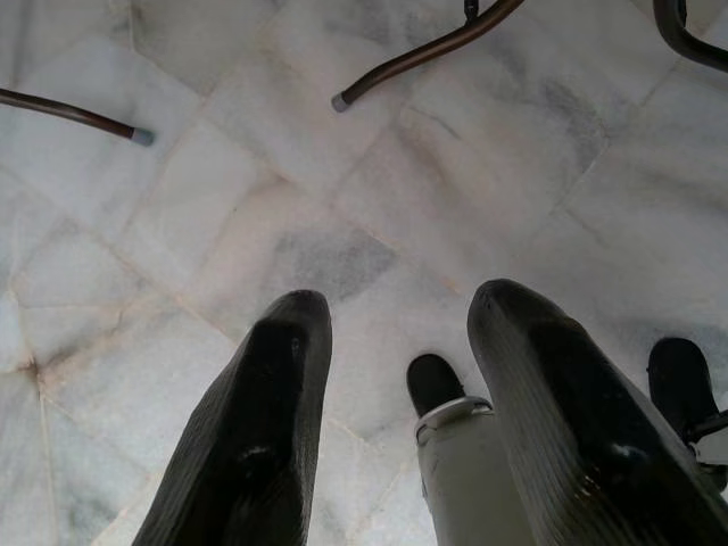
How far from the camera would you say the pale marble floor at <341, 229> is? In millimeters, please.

716 mm

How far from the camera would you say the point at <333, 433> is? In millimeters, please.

669 mm

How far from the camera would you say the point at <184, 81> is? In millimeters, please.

798 mm

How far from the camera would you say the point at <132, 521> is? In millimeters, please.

682 mm

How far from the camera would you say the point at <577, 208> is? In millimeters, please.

684 mm

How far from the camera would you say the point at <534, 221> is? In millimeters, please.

688 mm

